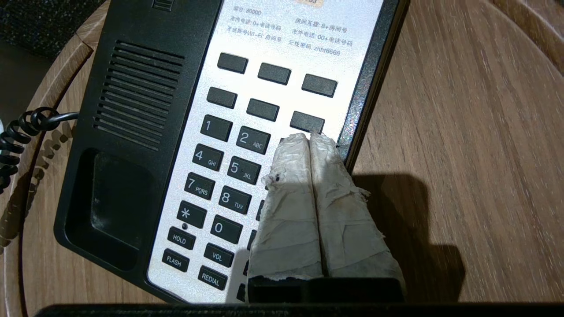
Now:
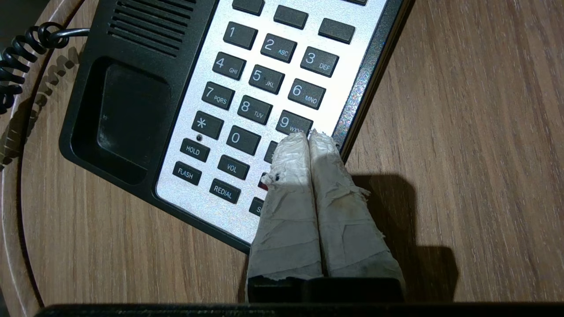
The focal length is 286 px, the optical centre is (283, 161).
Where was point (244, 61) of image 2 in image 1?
[221, 153]
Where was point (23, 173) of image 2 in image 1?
[24, 247]
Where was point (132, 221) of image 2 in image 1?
[130, 294]
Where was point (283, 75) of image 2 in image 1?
[259, 166]
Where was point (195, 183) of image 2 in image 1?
[184, 270]
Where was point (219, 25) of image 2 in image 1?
[196, 119]
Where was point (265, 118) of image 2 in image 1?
[245, 208]
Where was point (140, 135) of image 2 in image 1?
[130, 219]
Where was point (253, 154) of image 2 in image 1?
[236, 243]
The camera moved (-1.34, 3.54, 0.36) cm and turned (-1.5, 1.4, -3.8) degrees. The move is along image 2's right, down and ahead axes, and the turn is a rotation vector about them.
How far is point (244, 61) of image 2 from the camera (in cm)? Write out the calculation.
Match in image 1: (221, 153)
Lens distortion: small
Corrected for the turn = (221, 153) rotated by (1.5, -1.4, 3.8) degrees = (214, 141)
Parallax in y = 141 - 61 = 80 px
Pixels from centre = 141 - 161 = -20 px
Depth = (focal length · move down - pixels from centre · move ahead) / parallax = (286 · 3.54 - (-20) · 0.36) / 80 = (1012.44 - (-7.2)) / 80 = 1019.64 / 80 = 12.7 cm
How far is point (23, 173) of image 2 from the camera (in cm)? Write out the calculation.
Match in image 1: (24, 247)
Lens distortion: small
Corrected for the turn = (24, 247) rotated by (1.5, -1.4, 3.8) degrees = (8, 223)
Parallax in y = 223 - 173 = 50 px
Pixels from centre = 223 - 161 = 62 px
Depth = (focal length · move down - pixels from centre · move ahead) / parallax = (286 · 3.54 - 62 · 0.36) / 50 = (1012.44 - 22.32) / 50 = 990.12 / 50 = 19.8 cm
